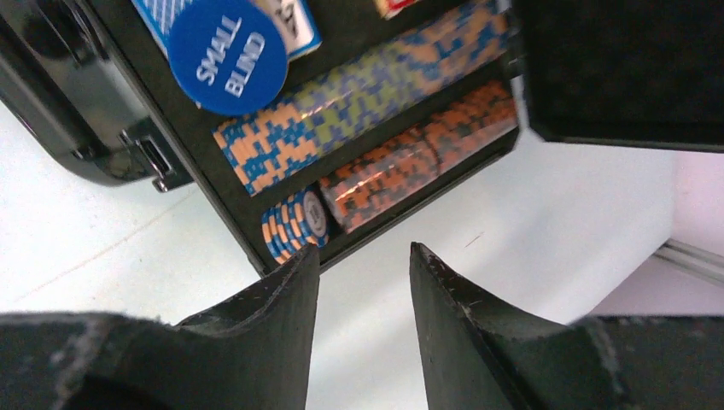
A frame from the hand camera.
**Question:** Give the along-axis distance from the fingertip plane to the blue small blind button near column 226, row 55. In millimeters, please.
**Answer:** 65 mm forward.

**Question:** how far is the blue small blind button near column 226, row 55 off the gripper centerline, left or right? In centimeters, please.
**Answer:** Estimate: 6 cm to the left.

